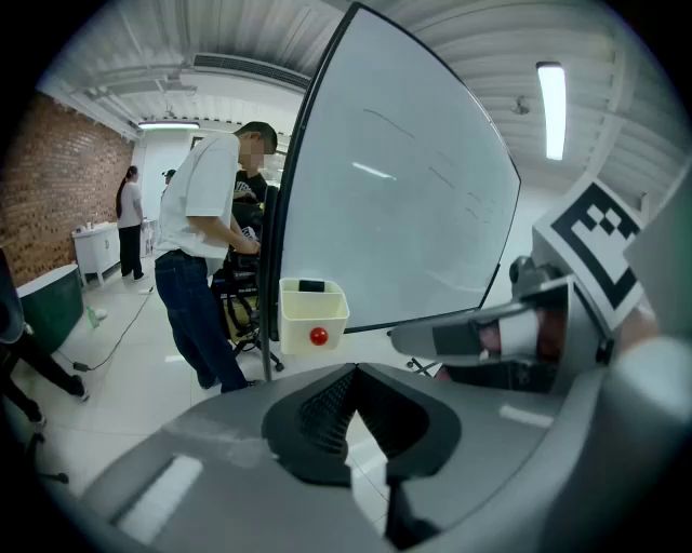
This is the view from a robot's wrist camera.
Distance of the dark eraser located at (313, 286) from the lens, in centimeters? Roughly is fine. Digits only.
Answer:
34
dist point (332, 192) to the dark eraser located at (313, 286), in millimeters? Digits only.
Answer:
191
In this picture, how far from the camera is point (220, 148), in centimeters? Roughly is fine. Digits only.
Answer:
36
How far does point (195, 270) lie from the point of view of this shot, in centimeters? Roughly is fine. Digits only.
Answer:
50
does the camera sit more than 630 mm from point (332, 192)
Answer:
no
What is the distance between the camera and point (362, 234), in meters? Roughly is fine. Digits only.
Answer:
0.35
